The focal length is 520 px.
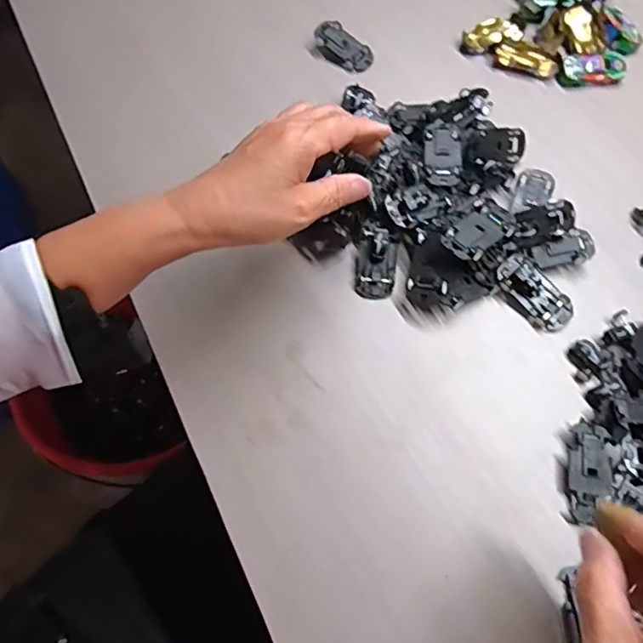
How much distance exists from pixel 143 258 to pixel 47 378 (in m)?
0.113

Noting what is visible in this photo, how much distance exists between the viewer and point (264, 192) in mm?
304

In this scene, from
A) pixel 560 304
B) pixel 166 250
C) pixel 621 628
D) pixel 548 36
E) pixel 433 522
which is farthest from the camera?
pixel 548 36

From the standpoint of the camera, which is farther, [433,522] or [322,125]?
[433,522]

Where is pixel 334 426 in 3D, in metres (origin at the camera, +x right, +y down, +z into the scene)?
(0.010, 0.076, 0.377)

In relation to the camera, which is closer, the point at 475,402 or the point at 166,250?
the point at 166,250

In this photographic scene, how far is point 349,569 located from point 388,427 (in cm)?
9.8

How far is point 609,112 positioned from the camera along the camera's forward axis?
19.83 inches

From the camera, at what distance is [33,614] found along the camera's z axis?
460mm

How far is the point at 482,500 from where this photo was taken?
1.174 feet

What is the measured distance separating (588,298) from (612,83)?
250 mm

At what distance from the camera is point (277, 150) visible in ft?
1.015

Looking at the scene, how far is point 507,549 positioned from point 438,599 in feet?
0.182

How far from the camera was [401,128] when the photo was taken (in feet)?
1.556

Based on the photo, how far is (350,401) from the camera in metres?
0.383

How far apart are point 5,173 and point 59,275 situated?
152.4 cm

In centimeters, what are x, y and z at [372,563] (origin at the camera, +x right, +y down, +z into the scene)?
(3.5, 16.2, 34.8)

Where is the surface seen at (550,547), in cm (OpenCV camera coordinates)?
(14.9, 14.7, 33.7)

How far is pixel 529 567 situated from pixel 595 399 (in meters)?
0.128

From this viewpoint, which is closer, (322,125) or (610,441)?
(322,125)

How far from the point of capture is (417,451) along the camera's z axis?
372 millimetres

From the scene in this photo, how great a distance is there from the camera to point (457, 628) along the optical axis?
33.0cm

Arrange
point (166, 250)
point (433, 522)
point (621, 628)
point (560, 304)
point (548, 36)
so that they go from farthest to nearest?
point (548, 36) → point (560, 304) → point (433, 522) → point (166, 250) → point (621, 628)
